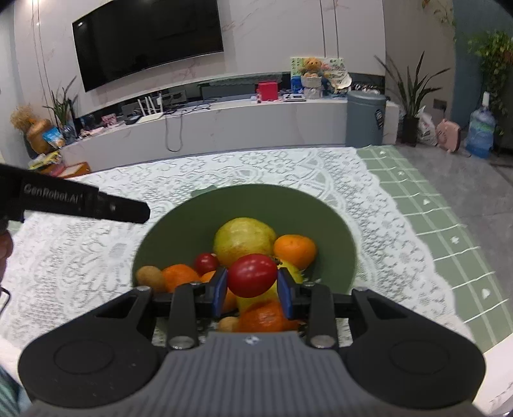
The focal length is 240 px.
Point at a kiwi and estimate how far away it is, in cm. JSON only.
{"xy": [149, 278], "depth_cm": 18.4}
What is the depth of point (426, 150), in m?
1.417
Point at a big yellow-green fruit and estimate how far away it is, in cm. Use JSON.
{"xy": [244, 239], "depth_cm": 24.2}
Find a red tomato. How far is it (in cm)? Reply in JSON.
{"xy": [252, 278], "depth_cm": 13.9}
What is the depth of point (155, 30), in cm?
119.9
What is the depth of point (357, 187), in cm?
39.3
